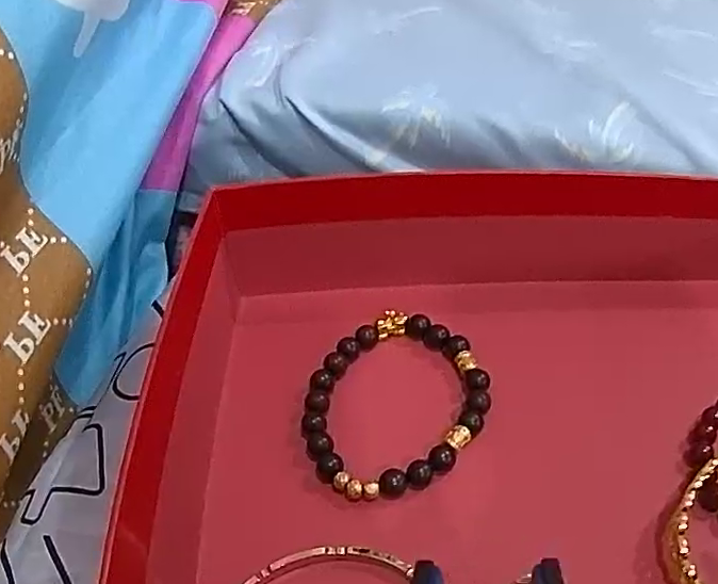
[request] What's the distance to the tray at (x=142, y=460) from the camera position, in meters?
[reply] Approximately 0.145 m
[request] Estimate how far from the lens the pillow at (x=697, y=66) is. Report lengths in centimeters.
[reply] Approximately 30.8 cm
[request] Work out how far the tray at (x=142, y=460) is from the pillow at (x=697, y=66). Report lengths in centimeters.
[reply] Approximately 32.5 cm
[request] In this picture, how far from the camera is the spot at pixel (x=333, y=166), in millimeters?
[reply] Approximately 296 mm
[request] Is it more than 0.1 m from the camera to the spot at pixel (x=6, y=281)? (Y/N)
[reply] Y
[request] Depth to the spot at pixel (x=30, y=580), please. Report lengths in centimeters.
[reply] Approximately 16.6 cm
